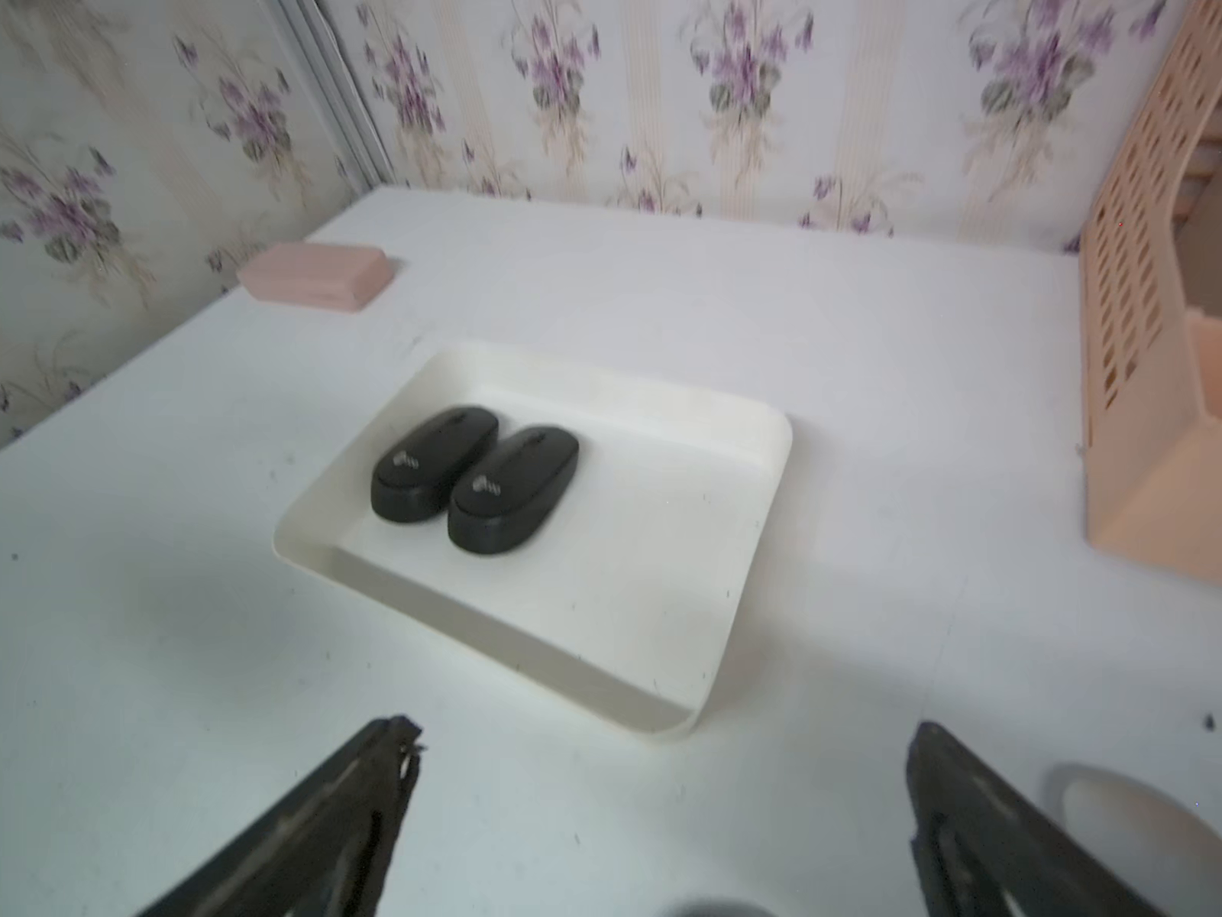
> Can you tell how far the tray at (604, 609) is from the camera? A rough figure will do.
29cm
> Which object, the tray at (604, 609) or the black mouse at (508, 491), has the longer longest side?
the tray
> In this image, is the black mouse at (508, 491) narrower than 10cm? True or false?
true
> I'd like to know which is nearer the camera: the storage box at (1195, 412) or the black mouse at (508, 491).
the storage box
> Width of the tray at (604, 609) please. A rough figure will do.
19cm
